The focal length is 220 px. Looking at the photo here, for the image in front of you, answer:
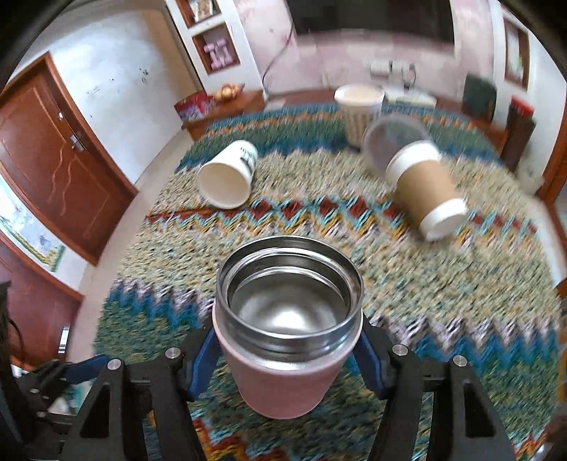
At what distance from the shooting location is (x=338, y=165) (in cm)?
28.6

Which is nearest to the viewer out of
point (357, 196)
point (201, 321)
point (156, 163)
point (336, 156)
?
point (201, 321)

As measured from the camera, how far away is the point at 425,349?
14.5 centimetres

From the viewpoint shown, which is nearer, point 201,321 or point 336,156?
point 201,321

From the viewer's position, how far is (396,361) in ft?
0.228

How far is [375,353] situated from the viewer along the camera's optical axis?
7.6 cm

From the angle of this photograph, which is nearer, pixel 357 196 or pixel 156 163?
pixel 357 196

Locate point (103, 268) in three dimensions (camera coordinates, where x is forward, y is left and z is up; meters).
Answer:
(1.353, 1.542, -0.151)

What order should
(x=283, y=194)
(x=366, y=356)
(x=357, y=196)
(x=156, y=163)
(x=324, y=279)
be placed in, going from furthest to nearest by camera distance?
(x=156, y=163)
(x=283, y=194)
(x=357, y=196)
(x=324, y=279)
(x=366, y=356)

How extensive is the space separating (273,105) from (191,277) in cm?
140.1

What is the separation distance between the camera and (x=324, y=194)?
0.260 m

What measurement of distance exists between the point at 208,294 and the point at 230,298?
14.3 cm

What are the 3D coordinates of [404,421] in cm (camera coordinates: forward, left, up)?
(4.2, -3.4, -4.9)

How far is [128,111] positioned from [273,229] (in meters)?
2.443

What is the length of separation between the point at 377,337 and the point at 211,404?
6.71 inches

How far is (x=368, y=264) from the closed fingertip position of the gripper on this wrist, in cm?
10.7

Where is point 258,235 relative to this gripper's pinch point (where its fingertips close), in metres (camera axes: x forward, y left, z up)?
(0.122, 0.034, 0.053)

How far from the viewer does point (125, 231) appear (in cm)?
150.3

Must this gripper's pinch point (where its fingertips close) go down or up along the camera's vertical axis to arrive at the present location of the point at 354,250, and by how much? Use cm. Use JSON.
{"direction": "up", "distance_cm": 3.6}

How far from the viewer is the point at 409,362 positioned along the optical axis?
0.066m

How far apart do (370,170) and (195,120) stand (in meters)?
1.327

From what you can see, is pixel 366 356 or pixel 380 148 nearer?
pixel 366 356

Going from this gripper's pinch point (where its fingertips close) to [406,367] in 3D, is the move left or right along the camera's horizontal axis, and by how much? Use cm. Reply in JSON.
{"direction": "right", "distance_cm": 4.3}

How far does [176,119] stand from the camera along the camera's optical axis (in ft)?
6.965

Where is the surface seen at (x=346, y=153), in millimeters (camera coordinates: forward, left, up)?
(298, -89, 145)

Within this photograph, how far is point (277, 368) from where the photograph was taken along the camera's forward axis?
0.243ft

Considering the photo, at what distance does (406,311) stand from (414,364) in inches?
4.63
